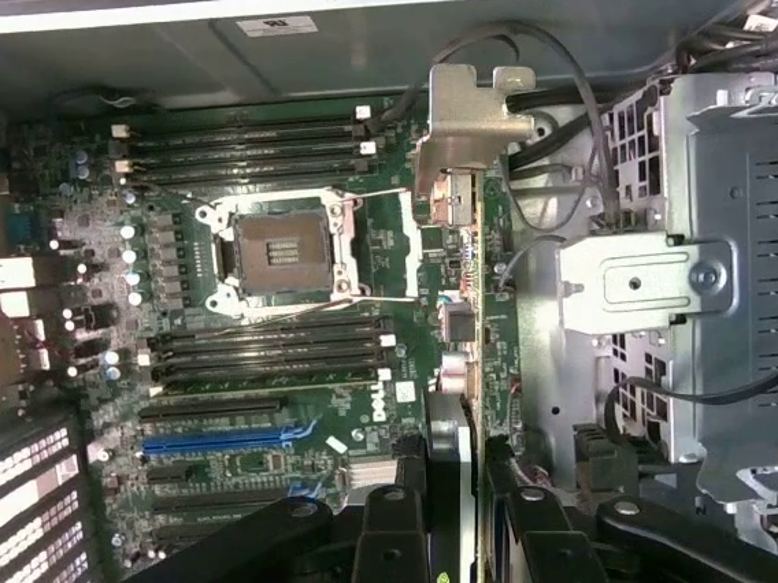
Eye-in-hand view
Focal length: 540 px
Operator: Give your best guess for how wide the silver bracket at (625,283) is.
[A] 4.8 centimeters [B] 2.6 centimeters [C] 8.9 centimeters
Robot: A
